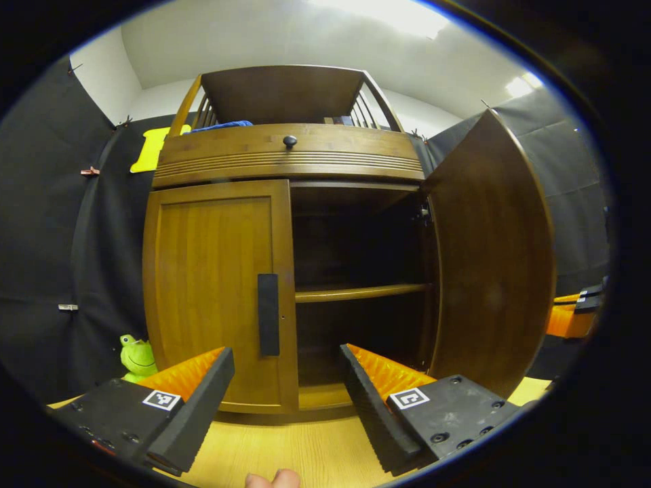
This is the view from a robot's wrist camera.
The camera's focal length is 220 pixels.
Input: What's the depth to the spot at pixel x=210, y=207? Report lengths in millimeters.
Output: 342 mm
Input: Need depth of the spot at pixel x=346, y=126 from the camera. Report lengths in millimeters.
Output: 433 mm
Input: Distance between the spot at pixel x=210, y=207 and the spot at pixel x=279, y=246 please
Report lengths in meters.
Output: 0.149 m
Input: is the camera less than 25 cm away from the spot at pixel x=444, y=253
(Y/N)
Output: N
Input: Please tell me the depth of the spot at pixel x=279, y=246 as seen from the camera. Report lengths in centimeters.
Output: 35.6 cm
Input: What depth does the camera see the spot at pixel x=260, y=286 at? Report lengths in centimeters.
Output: 30.6 cm
